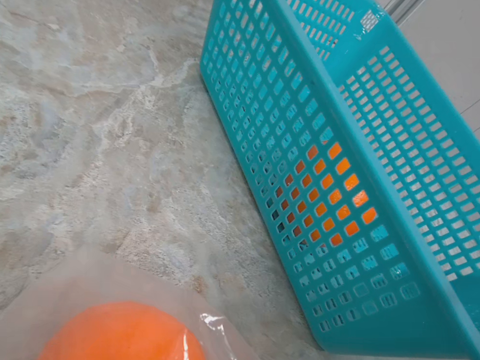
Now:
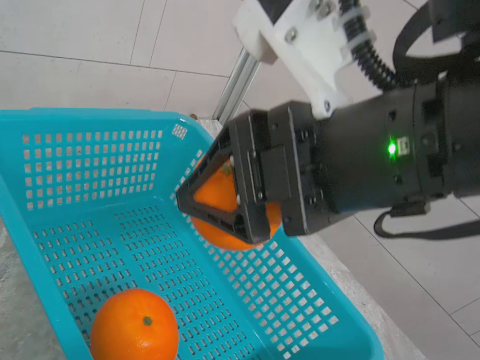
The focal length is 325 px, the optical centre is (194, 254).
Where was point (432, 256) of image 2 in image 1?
out of view
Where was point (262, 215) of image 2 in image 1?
moved
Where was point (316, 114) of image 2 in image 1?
out of view
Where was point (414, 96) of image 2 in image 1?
moved
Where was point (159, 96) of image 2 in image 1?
hidden
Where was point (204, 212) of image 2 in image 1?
moved
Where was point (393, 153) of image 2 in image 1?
out of view
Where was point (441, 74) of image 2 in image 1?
moved
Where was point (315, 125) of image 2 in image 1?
out of view
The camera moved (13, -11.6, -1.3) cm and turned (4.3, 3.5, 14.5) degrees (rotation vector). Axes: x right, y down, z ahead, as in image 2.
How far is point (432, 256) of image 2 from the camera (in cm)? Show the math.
In image 1: out of view, so can't triangulate
Estimated depth: about 51.3 cm
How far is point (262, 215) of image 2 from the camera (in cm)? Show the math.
In image 1: it moved, so can't triangulate
Estimated depth: about 17.8 cm
